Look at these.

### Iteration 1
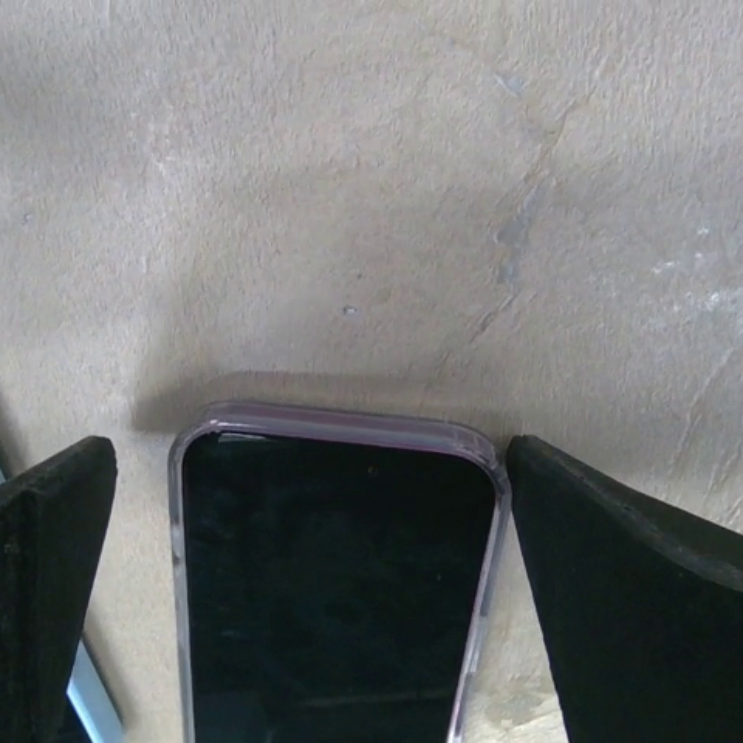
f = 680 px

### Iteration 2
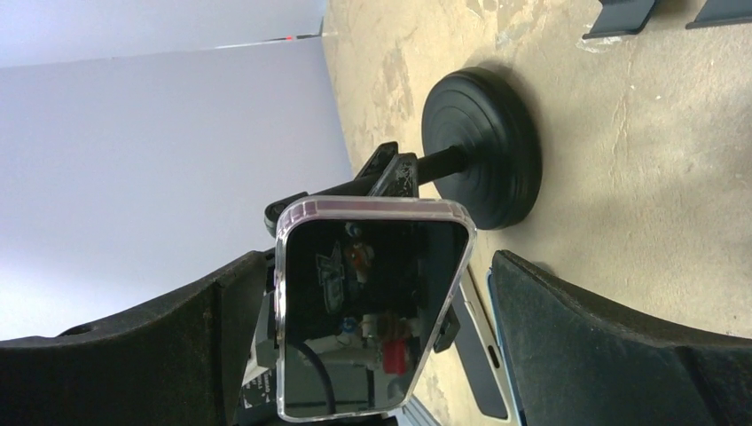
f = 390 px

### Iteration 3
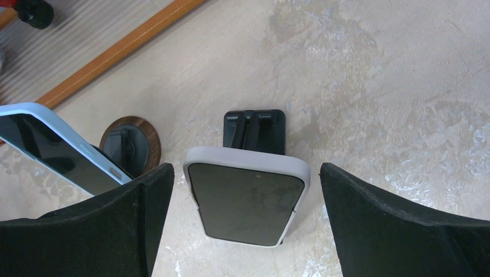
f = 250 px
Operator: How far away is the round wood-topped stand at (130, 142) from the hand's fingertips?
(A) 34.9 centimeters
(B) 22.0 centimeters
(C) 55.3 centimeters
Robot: (B) 22.0 centimeters
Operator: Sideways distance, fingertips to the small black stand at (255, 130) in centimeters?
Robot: Right 0.7 centimeters
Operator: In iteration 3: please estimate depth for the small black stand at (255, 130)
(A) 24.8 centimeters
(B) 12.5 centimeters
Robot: (A) 24.8 centimeters
